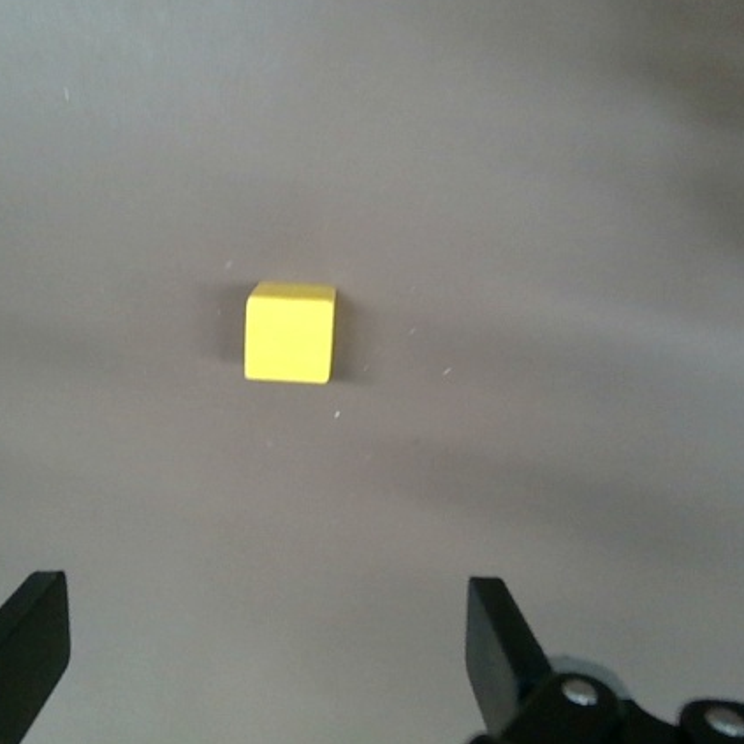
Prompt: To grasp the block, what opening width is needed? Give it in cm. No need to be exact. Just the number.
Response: 5

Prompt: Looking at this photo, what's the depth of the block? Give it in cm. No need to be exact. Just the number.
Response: 39

